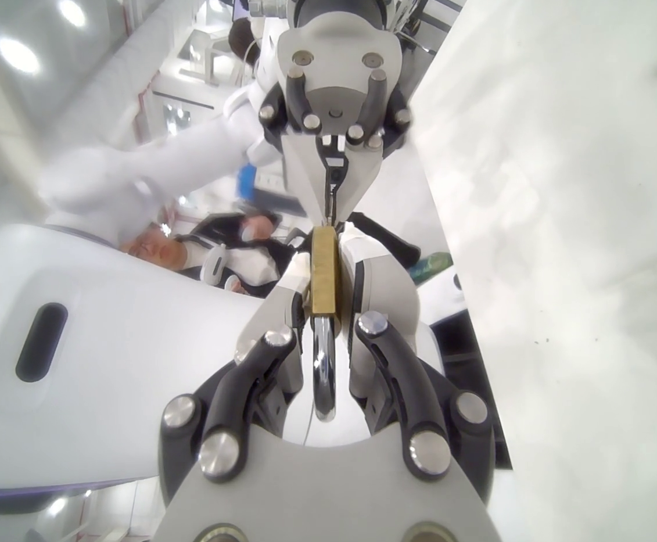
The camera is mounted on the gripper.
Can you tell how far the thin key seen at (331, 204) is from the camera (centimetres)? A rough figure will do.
14 centimetres
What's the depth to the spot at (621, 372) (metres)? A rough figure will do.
0.17 metres
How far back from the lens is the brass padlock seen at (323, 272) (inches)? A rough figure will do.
4 inches
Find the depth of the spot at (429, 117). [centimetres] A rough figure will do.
43 centimetres
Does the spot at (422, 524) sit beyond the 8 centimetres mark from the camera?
nope
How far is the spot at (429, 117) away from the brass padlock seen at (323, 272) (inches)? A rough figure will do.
17 inches
